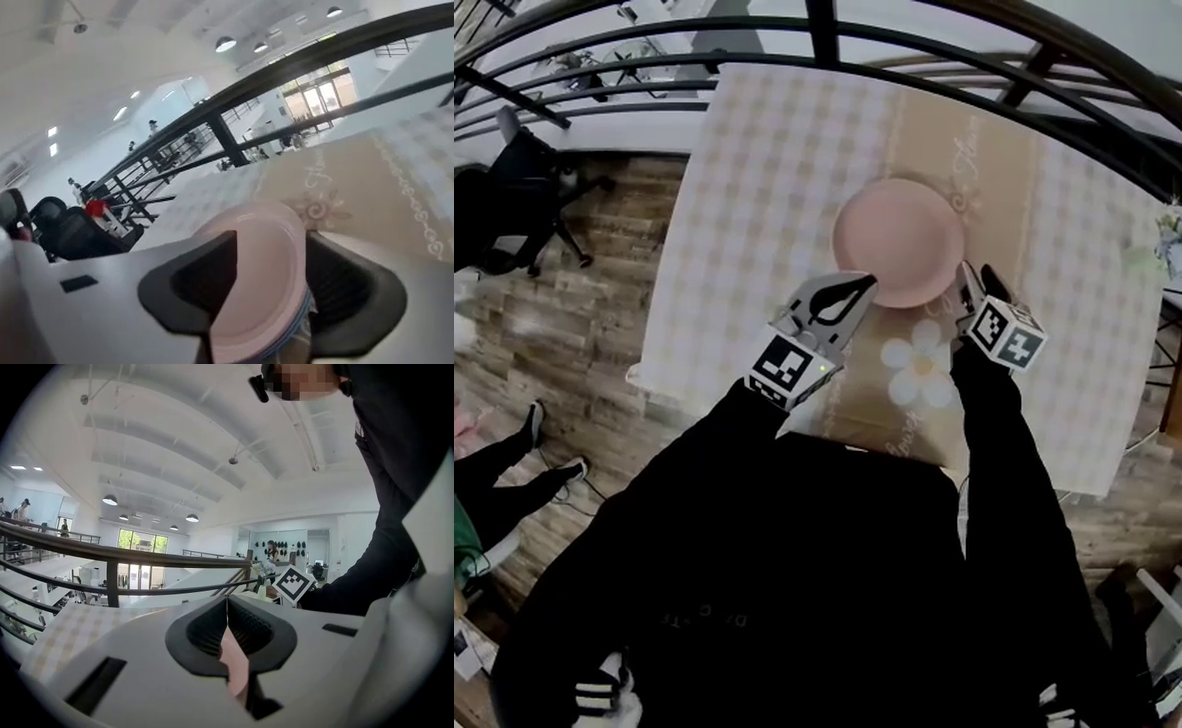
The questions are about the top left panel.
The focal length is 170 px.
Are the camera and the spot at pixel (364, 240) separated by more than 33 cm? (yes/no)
no

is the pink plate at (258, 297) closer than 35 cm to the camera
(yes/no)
yes

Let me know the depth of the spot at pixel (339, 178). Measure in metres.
0.291 m

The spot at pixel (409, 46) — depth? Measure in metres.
1.784 m

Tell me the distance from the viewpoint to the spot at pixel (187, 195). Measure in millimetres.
687 mm

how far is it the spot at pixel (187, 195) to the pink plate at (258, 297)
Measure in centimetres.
51.9 cm

